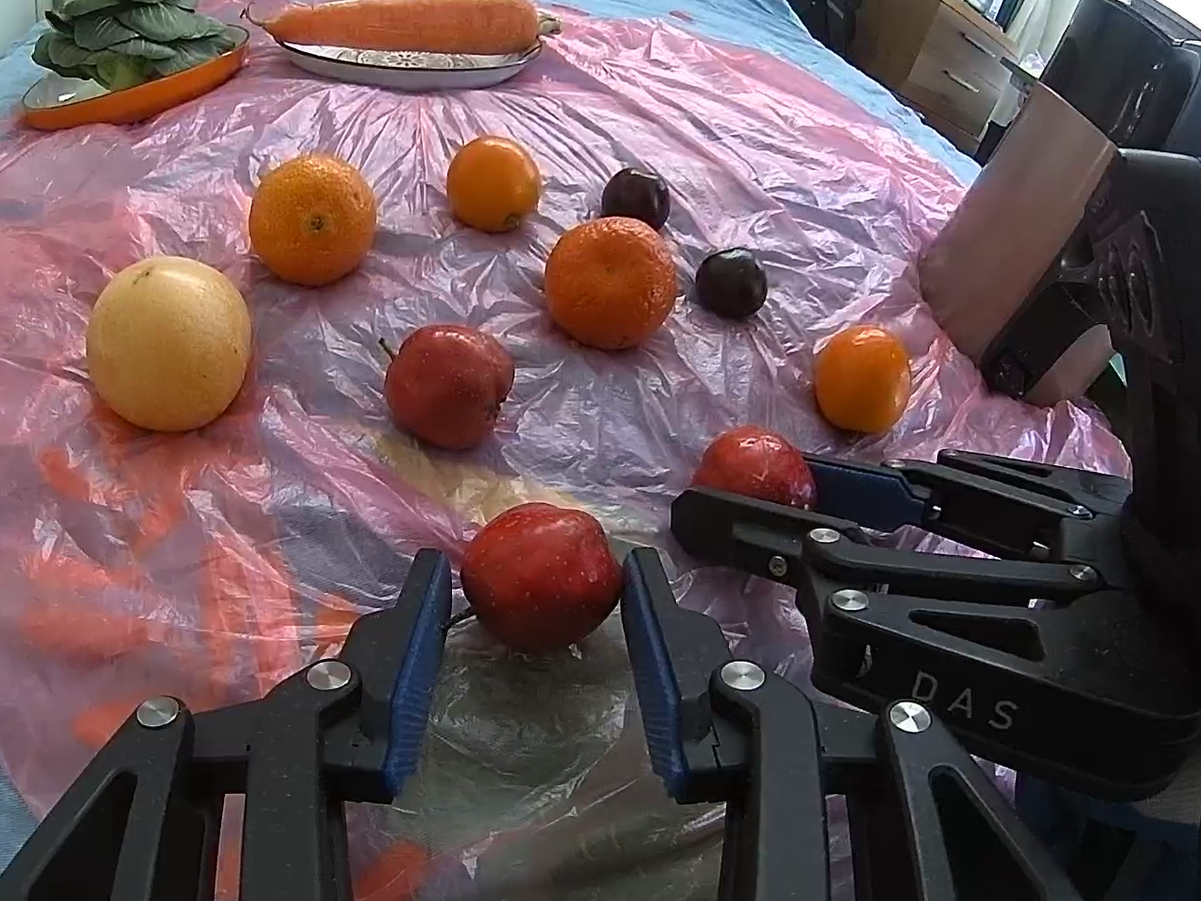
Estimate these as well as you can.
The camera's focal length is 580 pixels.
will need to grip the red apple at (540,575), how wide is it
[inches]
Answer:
Roughly 1.2 inches.
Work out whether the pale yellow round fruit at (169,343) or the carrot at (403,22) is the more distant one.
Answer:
The carrot sits farther back.
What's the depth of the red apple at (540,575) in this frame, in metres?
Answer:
0.107 metres, roughly.
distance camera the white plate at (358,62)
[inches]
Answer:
I'd estimate 10.9 inches.
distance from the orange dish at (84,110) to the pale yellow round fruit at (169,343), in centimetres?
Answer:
Roughly 24.5 centimetres.
